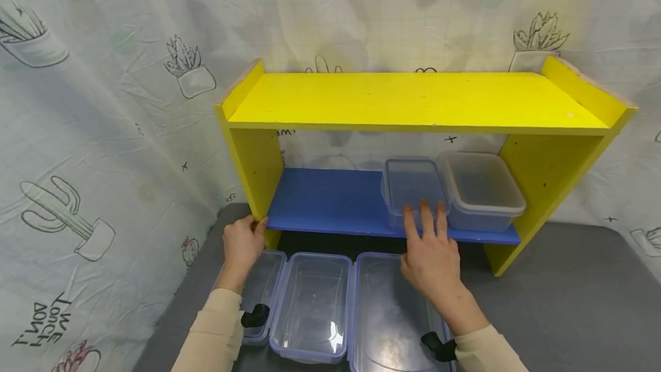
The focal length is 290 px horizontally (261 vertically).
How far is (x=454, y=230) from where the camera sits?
0.542 m

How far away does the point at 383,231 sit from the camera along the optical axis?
0.582 m

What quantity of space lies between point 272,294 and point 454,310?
31.7 cm

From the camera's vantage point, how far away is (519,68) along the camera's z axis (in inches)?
20.01

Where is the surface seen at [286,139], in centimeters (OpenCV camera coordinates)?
(-10.4, -12.1, 67.7)

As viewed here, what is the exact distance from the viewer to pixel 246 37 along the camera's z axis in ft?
1.654

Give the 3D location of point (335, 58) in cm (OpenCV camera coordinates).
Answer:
(0.9, -25.6, 51.6)

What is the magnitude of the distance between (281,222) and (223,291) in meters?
0.182

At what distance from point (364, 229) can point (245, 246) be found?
0.753 feet

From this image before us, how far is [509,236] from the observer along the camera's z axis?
0.547m

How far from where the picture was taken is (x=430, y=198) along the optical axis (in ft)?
1.748

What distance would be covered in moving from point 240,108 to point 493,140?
51.5 centimetres

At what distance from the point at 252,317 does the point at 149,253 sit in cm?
23.3

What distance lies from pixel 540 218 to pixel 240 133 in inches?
20.31

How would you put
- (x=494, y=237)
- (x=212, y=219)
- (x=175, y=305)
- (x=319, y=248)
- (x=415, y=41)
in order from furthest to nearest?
1. (x=319, y=248)
2. (x=212, y=219)
3. (x=175, y=305)
4. (x=494, y=237)
5. (x=415, y=41)

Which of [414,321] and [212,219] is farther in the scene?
[212,219]

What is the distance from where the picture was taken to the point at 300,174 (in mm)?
716

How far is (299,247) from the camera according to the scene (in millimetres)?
953

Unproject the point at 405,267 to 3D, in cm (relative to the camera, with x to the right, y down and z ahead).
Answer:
(11.9, 14.4, 47.3)

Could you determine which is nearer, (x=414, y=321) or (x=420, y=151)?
(x=414, y=321)

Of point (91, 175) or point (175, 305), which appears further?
point (175, 305)

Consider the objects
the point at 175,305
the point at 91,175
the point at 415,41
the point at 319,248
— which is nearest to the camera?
the point at 91,175

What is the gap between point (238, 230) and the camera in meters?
0.525
